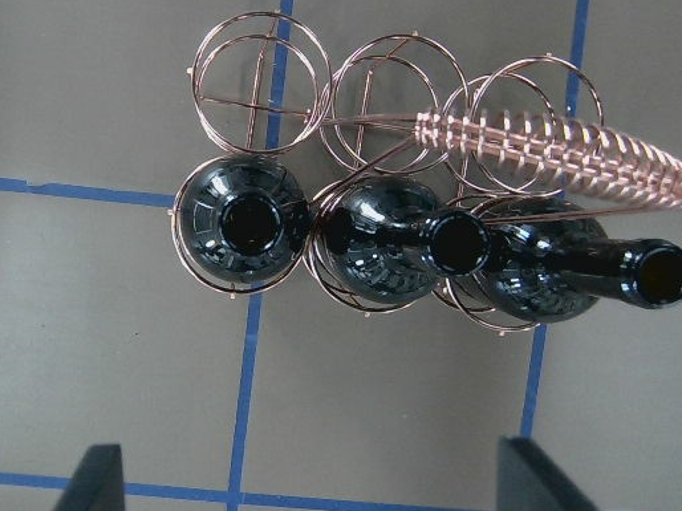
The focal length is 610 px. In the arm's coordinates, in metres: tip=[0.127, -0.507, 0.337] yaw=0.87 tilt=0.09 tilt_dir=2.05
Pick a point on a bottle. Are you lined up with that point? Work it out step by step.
Bottle: at (388, 236)
Where the gripper would land: (263, 293)
Error right in the picture ≈ 0.055 m
Error up in the picture ≈ 0.051 m
Picture right, in the arm's axes = (cos(yaw), sin(yaw)) = (cos(0.87), sin(0.87)) = (0.645, 0.764)
Picture up, in the arm's axes = (-sin(yaw), cos(yaw)) = (-0.764, 0.645)
Move = error right × picture right + error up × picture up = 0.055 × (0.645, 0.764) + 0.051 × (-0.764, 0.645) = (-0.003, 0.075) m
Goal = tip + move = (0.127, -0.507) + (-0.003, 0.075) = (0.124, -0.432) m
Length of the move = √((-0.003)² + 0.075²) = 0.075 m
Lined up (within 0.02 m)? 0.075 ≥ 0.02, so no
